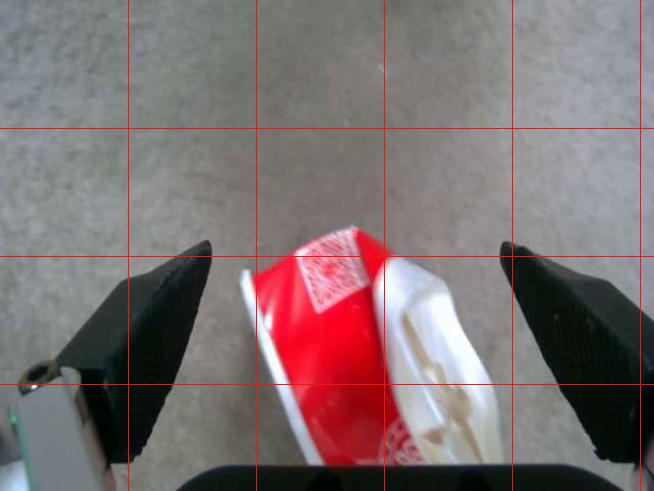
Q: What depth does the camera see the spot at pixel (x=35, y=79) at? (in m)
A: It's 0.177 m away.
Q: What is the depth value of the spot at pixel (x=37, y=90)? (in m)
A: The spot at pixel (x=37, y=90) sits about 0.177 m away.
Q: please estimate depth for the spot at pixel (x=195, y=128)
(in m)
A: 0.188 m.
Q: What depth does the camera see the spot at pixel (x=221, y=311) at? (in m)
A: Around 0.179 m.
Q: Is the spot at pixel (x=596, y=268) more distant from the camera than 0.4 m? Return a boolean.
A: False
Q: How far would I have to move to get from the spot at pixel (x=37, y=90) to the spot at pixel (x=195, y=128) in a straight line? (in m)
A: About 0.083 m, straight-line.
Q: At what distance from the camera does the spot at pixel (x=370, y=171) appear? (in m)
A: It's about 0.201 m away.
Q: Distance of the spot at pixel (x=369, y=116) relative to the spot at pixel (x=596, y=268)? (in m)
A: Estimated: 0.170 m.
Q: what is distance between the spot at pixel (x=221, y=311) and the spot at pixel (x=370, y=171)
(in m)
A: ~0.105 m
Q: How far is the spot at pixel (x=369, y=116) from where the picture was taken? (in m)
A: That's 0.205 m.
